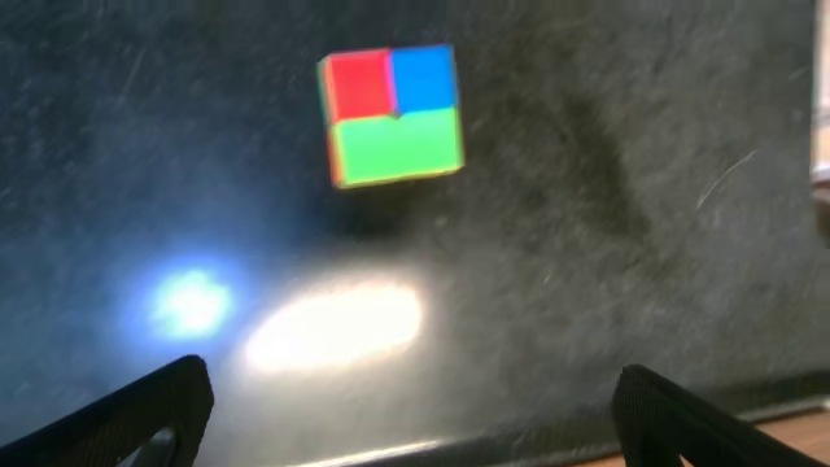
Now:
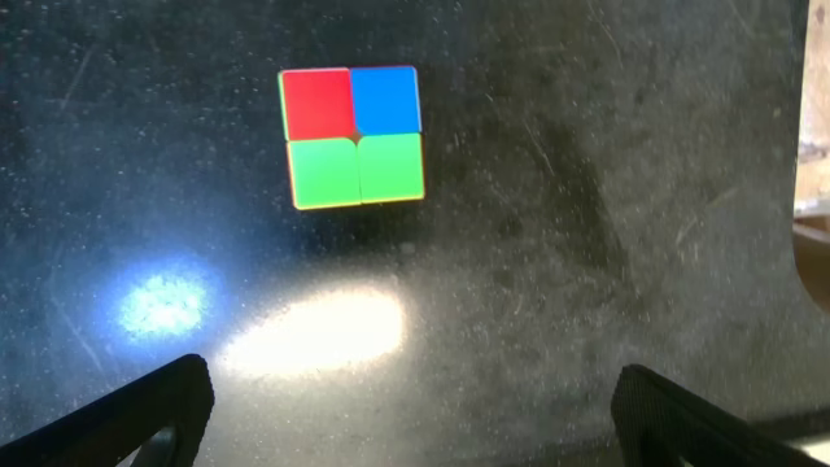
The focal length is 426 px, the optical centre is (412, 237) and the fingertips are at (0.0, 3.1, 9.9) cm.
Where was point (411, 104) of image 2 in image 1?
[447, 81]
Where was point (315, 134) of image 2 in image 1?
[360, 113]
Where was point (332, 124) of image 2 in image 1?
[375, 103]
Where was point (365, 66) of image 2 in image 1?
[405, 47]
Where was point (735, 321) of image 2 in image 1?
[759, 282]
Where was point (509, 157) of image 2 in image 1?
[533, 131]
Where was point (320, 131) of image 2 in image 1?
[365, 110]
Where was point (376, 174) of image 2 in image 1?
[415, 149]
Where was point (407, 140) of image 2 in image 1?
[444, 115]
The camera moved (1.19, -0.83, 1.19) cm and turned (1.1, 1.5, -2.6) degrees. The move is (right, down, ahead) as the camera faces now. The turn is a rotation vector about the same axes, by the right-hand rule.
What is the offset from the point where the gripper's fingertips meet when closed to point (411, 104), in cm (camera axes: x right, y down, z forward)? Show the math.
Same point in image 1: (447, 81)
Lens distortion: small
With the camera's turn undone = (447, 81) rotated by (-1.1, -1.5, 2.6) degrees = (442, 92)
Shift in x = 442 - 411 = 31 px
Pixels from centre = 442 - 412 = 30 px
Depth = (focal length × move right - pixels from centre × move ahead) / shift = (426 × 1.19 - 30 × 1.19) / 31 = (506.94 - 35.7) / 31 = 471.24 / 31 = 15.2 cm
Right of the camera = (x - centre x) × depth / focal length = (411 - 412) × 15.2 / 426 = 0.0 cm
Down from the camera = (y - centre y) × depth / focal length = (104 - 237) × 15.2 / 426 = -4.7 cm
Offset = (right, down, depth) - fingertips = (0.0, -4.7, 15.2) - (0.0, 3.1, 9.9) = (0.0, -7.8, 5.3) cm
Between the fingers? no
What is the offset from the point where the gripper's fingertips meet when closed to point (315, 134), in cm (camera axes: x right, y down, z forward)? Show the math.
Same point in image 1: (360, 113)
Lens distortion: small
With the camera's turn undone = (360, 113) rotated by (-1.1, -1.5, 2.6) degrees = (354, 119)
Shift in x = 354 - 315 = 39 px
Pixels from centre = 354 - 412 = -58 px
Depth = (focal length × move right - pixels from centre × move ahead) / shift = (426 × 1.19 - (-58) × 1.19) / 39 = (506.94 - (-69.02)) / 39 = 575.96 / 39 = 14.8 cm
Right of the camera = (x - centre x) × depth / focal length = (315 - 412) × 14.8 / 426 = -3.4 cm
Down from the camera = (y - centre y) × depth / focal length = (134 - 237) × 14.8 / 426 = -3.6 cm
Offset = (right, down, depth) - fingertips = (-3.4, -3.6, 14.8) - (0.0, 3.1, 9.9) = (-3.4, -6.7, 4.9) cm
Between the fingers? no
